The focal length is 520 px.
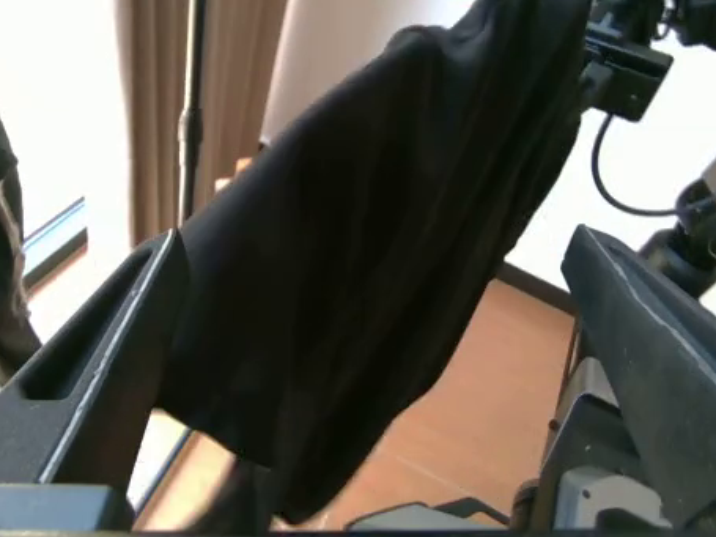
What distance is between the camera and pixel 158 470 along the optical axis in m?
1.15

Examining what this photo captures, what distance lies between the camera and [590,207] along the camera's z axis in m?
1.61

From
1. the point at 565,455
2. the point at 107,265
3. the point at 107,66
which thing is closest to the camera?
the point at 565,455

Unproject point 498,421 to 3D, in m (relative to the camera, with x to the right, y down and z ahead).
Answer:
(0.402, 0.440, 1.485)

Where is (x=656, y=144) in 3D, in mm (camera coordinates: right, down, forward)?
(836, -349, 1444)

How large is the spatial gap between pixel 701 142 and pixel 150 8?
4.621 ft

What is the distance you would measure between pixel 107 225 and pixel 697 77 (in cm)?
153.3

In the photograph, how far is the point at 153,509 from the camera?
1093 mm

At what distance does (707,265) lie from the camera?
0.58 metres

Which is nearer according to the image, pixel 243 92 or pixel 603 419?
pixel 603 419

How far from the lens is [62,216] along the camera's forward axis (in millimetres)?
1391

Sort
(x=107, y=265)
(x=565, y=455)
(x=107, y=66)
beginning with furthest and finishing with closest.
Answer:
(x=107, y=265) > (x=107, y=66) > (x=565, y=455)

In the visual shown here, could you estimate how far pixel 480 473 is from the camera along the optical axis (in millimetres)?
1365

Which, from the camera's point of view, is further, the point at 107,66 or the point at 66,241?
the point at 66,241

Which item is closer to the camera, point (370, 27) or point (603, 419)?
point (603, 419)

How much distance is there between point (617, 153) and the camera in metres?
1.49

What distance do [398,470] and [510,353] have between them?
57.8cm

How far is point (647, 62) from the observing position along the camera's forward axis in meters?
0.38

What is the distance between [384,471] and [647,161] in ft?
3.73

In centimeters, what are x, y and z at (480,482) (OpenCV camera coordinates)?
(32.1, 56.2, 134.8)

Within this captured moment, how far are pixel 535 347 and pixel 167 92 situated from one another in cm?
134.8

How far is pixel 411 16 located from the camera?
1.48 meters

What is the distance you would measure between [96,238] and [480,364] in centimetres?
116.0
